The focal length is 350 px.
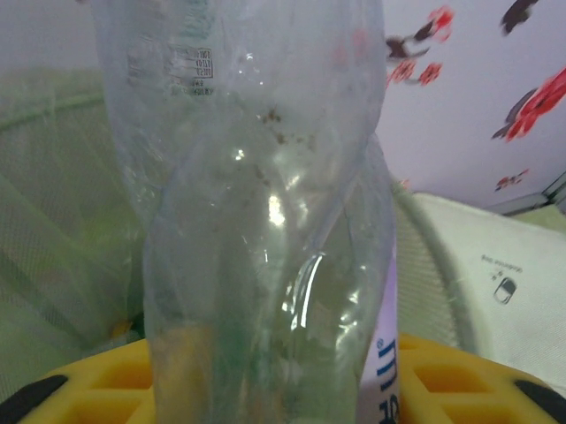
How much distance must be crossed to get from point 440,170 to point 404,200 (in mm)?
315

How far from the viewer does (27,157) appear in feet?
0.626

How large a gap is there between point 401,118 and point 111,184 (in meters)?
0.273

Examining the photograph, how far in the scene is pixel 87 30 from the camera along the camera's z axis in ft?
0.624

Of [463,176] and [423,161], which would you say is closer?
[423,161]

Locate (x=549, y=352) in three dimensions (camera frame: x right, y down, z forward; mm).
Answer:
(276, 145, 356)

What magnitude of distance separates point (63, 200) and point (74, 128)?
5.0 cm

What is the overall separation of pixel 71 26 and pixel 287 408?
217mm

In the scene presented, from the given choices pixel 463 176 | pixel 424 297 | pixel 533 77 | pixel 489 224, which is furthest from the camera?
pixel 463 176

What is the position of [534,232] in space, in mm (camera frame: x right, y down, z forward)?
(337, 28, 461)

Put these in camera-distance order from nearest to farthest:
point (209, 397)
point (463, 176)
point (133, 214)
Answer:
1. point (209, 397)
2. point (133, 214)
3. point (463, 176)

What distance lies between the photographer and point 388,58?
0.284 metres

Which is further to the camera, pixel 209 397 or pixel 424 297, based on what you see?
pixel 424 297

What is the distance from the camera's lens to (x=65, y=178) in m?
0.216

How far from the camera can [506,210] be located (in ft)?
2.086

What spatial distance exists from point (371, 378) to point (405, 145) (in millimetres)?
362

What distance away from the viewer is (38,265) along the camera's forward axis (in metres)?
0.228

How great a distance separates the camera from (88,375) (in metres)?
0.068

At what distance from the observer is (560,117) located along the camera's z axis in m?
0.475

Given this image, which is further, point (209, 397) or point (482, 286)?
point (482, 286)

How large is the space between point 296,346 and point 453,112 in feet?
1.259

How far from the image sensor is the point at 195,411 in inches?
2.51

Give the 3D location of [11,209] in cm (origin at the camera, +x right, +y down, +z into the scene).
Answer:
(-15.4, -0.1, 19.5)
